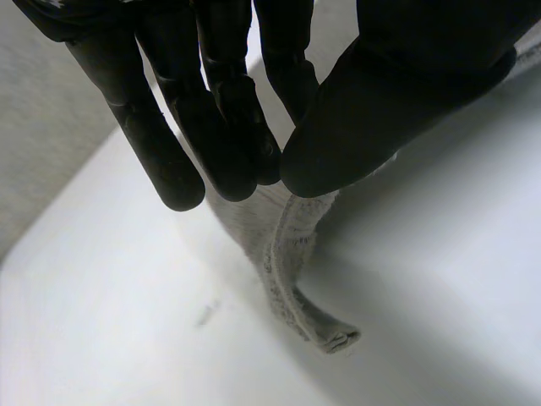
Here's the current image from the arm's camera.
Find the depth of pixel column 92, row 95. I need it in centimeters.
66.9 centimeters
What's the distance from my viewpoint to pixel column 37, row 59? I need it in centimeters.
59.9 centimeters
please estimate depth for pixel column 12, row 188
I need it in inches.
25.2 inches
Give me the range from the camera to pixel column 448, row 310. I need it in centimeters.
19.0 centimeters
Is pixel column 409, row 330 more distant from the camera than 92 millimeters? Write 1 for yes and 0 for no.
1
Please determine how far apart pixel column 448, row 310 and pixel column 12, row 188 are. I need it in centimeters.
76.2 centimeters
